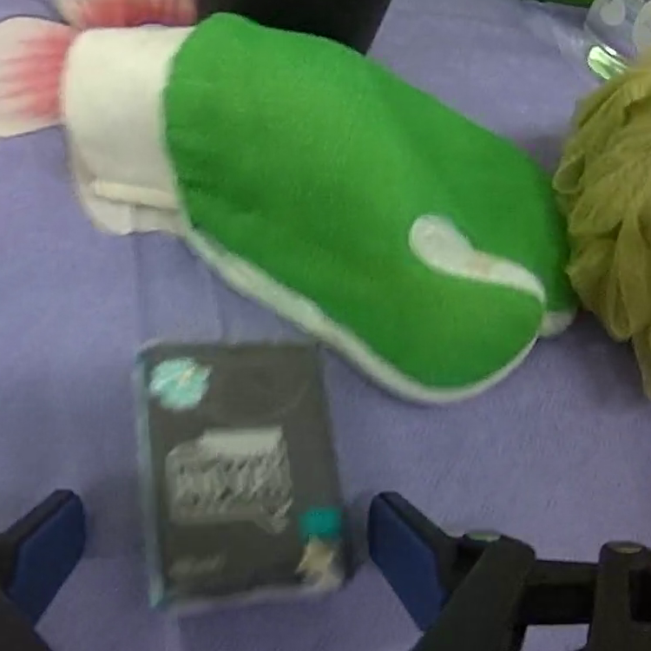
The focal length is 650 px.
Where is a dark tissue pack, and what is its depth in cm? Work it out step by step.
Position in the image: (242, 499)
Endpoints: (232, 345), (250, 598)
Span in pixels = sqrt((250 - 232)^2 + (598 - 345)^2) = 254 px
True span ≈ 6.0 cm
Depth = focal length * true span / span in pixels = 650 * 6.0 / 254 = 15.4 cm
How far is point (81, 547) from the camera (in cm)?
14.0
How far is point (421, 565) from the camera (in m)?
0.114
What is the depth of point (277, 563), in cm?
13.8
